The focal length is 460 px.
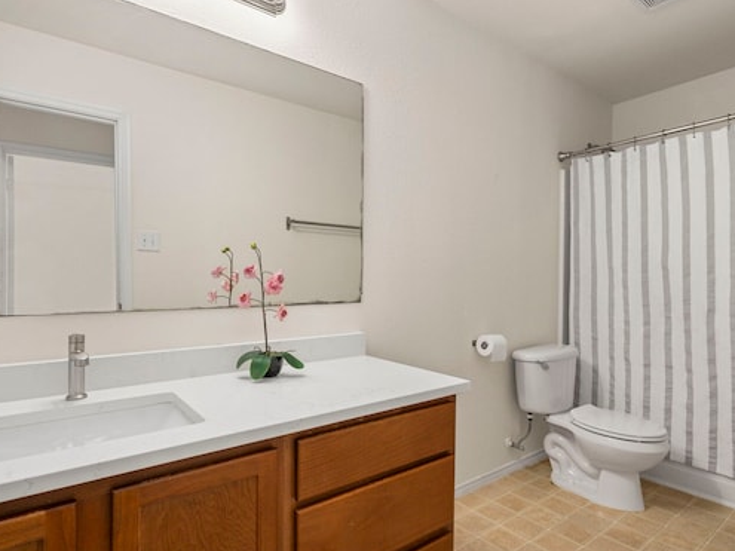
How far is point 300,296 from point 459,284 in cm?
90

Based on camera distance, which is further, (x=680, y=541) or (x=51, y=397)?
(x=680, y=541)

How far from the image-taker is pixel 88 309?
126cm

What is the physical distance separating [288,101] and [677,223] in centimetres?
205

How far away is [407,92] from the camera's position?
6.56ft

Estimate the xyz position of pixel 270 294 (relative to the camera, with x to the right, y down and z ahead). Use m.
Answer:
(-0.34, 0.07, 1.58)

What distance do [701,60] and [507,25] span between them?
4.05 feet

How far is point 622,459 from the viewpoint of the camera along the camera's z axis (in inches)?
82.7

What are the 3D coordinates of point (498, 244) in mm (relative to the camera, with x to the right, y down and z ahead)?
(696, -168, 2447)

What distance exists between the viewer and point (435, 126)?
211cm

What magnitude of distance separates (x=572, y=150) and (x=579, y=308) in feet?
3.25

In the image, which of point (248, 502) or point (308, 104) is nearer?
point (248, 502)

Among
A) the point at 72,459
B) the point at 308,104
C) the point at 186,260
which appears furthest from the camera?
the point at 308,104

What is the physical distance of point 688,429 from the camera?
2.36 meters

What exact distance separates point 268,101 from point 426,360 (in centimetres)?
128

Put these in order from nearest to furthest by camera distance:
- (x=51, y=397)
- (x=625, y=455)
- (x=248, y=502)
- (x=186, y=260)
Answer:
(x=248, y=502), (x=51, y=397), (x=186, y=260), (x=625, y=455)

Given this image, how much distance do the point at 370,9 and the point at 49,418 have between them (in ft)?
5.90

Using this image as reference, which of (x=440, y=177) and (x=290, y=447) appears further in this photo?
(x=440, y=177)

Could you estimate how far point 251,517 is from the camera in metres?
0.97

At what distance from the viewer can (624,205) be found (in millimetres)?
2582

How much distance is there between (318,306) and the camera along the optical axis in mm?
1733

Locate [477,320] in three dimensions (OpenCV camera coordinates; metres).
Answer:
(0.56, 0.22, 2.34)

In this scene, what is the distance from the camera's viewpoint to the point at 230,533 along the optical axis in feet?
3.09
